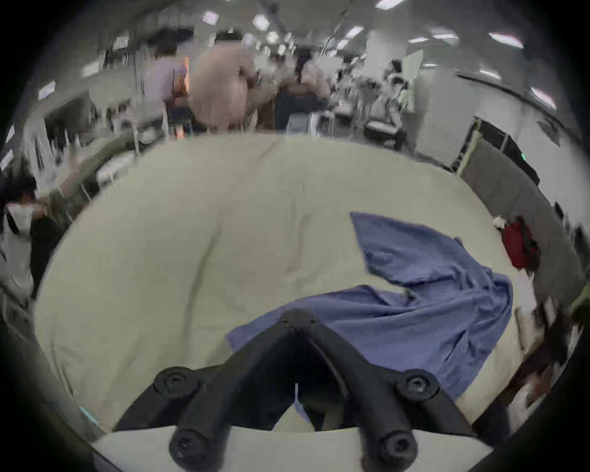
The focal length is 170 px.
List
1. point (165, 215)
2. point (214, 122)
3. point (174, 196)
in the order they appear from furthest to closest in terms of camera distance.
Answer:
point (214, 122), point (174, 196), point (165, 215)

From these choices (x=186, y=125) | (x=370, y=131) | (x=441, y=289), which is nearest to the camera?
(x=441, y=289)

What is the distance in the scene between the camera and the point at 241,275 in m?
0.269

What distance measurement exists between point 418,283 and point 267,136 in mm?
803

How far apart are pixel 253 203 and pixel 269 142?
433 mm

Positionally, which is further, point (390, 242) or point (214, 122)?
point (214, 122)

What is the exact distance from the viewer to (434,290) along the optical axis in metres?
0.265

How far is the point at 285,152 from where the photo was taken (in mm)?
599

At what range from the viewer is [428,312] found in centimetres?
22.9

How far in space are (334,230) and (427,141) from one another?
328.4cm

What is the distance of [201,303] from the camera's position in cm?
23.0

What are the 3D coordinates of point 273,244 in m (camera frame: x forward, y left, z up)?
(0.316, 0.039, -0.014)

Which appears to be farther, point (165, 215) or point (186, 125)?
point (186, 125)

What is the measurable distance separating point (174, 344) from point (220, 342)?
0.075 meters

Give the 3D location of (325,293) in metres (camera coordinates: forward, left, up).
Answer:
(0.261, -0.047, -0.089)

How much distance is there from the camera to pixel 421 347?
0.196 metres

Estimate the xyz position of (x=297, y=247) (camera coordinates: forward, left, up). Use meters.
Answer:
(0.316, -0.004, -0.019)

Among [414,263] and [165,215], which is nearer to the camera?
[414,263]

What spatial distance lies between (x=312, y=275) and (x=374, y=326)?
0.127 m

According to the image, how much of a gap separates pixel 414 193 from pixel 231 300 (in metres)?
0.618

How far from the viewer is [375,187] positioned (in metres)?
0.484

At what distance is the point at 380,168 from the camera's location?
0.593m

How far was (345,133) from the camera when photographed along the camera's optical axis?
8.249 ft
